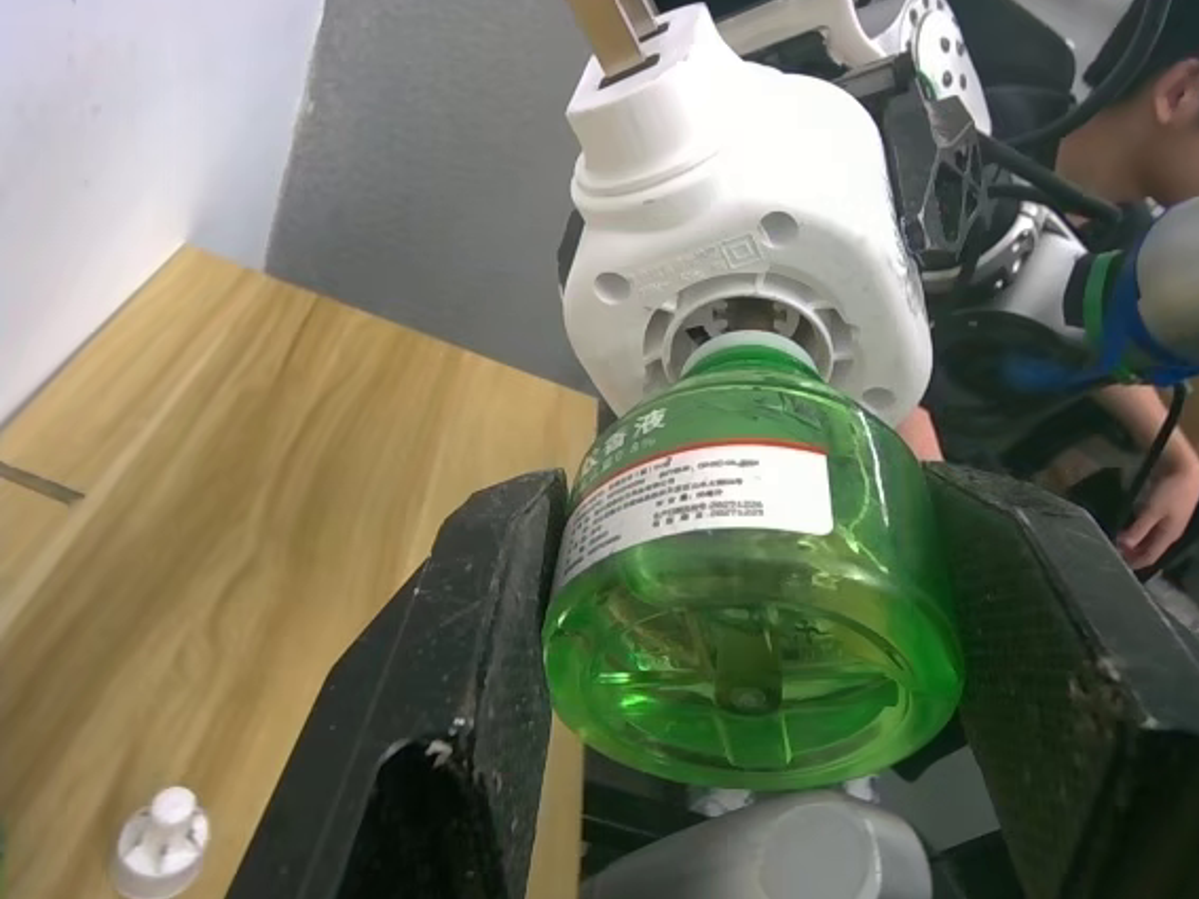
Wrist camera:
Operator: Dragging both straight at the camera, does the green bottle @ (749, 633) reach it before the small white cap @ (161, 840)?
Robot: Yes.
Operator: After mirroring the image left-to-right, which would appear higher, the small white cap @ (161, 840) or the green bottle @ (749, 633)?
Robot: The green bottle.
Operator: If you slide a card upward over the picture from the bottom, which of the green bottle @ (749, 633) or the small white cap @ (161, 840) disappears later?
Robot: The green bottle.
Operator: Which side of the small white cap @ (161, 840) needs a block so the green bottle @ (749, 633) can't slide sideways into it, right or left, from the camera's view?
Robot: Right.
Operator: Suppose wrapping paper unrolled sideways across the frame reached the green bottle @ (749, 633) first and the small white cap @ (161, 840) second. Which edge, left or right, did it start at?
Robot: Right.
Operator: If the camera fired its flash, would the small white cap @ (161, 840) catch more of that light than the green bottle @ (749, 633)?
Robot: No.
